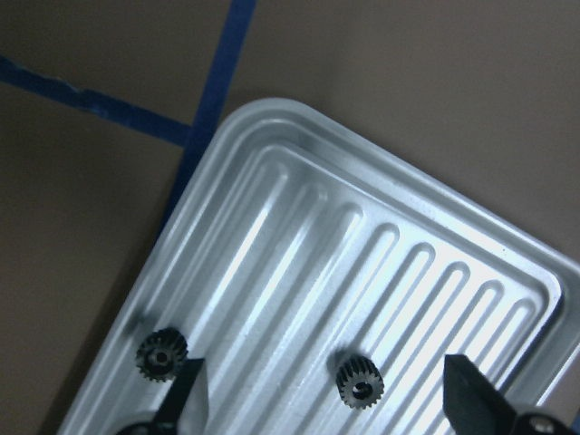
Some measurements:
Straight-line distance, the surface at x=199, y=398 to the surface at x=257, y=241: 7.5 cm.
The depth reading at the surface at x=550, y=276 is 20.4 cm.
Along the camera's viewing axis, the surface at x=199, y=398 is 13.5 cm out.
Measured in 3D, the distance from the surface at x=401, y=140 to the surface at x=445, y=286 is 7.3 cm.
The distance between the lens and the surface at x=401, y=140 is 18.9 cm.
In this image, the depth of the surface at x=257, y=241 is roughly 19.2 cm.
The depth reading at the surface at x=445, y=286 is 20.1 cm.
